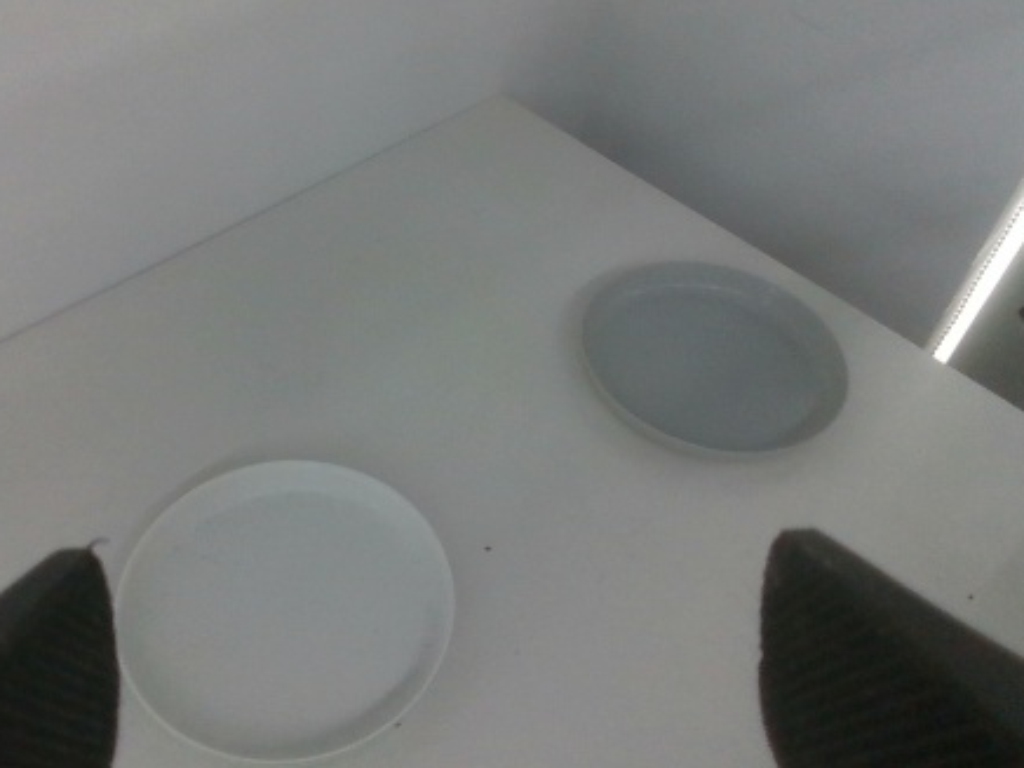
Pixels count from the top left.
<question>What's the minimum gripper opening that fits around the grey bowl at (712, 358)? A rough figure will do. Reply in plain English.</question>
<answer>The span of the grey bowl at (712, 358) from edge to edge is 183 mm.</answer>
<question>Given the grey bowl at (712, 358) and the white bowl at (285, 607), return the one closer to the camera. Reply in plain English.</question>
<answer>Comparing the grey bowl at (712, 358) and the white bowl at (285, 607), the smaller distance from the camera belongs to the white bowl.</answer>
